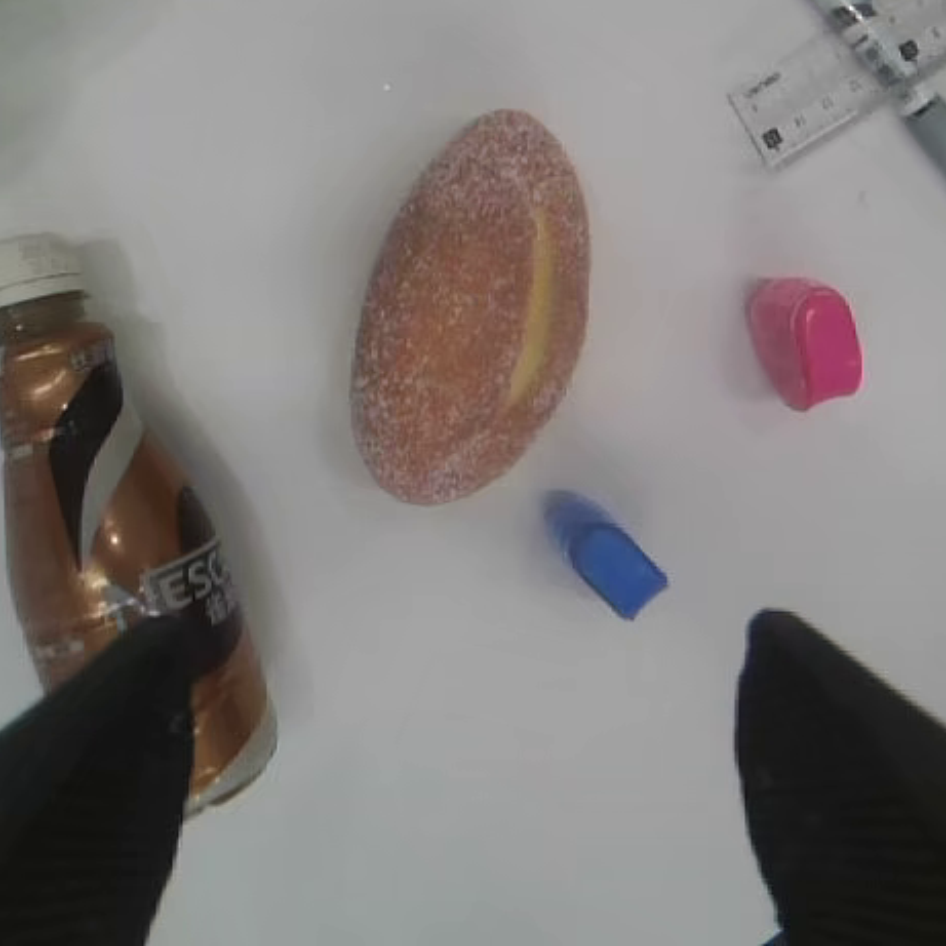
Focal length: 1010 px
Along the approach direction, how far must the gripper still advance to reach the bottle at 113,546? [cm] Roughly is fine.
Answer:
~14 cm
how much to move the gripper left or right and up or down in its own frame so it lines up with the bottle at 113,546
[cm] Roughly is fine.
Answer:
left by 9 cm and down by 6 cm
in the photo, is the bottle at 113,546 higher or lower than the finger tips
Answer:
higher
